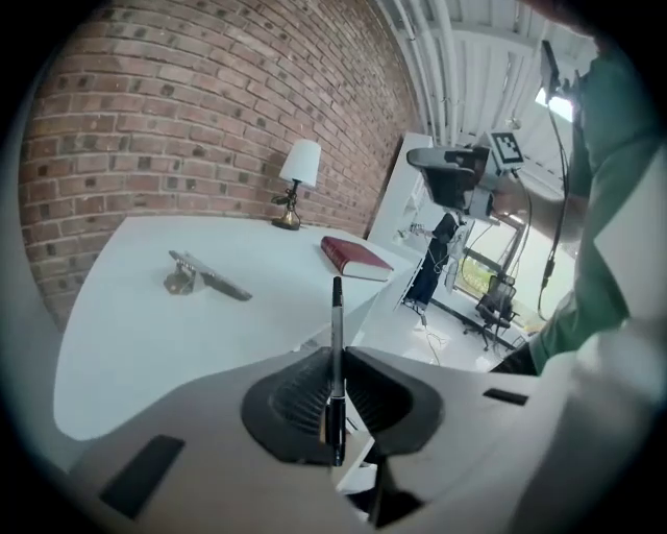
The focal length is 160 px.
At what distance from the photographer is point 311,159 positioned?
54.2 centimetres

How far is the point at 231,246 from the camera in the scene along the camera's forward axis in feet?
1.085

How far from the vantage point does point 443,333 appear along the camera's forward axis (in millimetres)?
1642

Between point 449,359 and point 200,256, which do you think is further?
point 449,359

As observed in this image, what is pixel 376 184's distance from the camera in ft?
4.512

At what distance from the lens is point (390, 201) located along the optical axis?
1.421 meters

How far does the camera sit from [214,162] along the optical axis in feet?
1.318

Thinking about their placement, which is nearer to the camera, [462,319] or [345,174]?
[345,174]

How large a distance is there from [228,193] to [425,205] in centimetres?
260.5

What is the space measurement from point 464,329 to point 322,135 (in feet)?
9.441

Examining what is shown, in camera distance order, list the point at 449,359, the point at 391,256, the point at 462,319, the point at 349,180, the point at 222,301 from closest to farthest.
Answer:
the point at 222,301, the point at 391,256, the point at 349,180, the point at 449,359, the point at 462,319

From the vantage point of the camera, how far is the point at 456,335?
1686mm

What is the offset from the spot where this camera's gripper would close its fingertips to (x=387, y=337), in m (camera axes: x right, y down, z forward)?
(0.452, 0.574, 1.187)

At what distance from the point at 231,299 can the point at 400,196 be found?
1.575 metres

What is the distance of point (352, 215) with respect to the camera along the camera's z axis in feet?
4.292

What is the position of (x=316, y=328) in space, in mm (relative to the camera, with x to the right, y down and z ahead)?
(-26, 81, 200)

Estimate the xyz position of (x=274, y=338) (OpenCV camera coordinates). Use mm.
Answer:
(-69, 81, 162)

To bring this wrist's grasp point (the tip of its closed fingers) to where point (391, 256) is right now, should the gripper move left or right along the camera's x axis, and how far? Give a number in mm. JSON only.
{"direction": "right", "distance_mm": 315}

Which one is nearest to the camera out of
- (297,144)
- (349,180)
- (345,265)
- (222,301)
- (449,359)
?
(222,301)

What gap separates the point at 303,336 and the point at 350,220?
4.119 ft

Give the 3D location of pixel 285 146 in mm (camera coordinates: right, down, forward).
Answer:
(-224, -537, 575)

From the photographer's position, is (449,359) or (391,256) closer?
(391,256)

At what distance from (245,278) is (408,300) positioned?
2.120 metres

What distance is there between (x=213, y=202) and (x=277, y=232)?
0.907 feet

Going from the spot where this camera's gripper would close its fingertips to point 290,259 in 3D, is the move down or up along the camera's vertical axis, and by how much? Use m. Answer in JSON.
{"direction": "up", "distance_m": 0.074}

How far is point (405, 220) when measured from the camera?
1.940 meters

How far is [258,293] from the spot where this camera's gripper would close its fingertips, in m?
0.167
